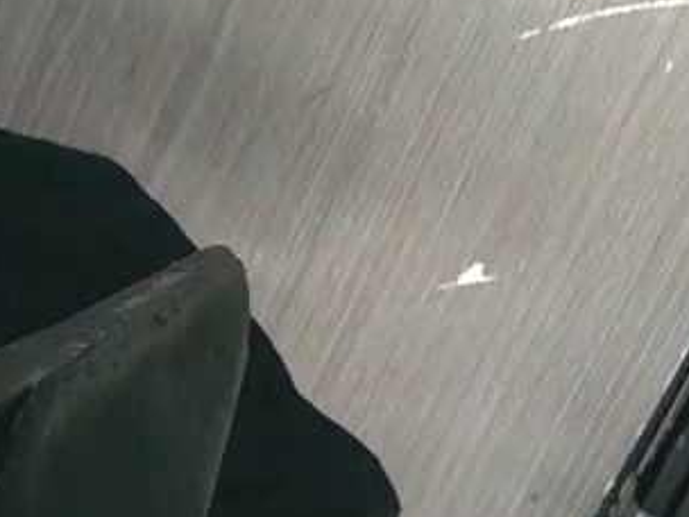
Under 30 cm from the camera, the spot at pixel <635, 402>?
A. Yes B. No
B
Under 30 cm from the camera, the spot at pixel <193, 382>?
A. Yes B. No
A
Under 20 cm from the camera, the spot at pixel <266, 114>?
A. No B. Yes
A
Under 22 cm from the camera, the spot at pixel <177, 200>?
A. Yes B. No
B
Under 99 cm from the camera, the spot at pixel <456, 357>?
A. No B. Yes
B
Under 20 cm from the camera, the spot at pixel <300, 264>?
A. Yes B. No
B
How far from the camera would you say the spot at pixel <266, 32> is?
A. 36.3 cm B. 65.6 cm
A
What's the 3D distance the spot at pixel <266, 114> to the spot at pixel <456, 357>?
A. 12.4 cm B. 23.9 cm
A
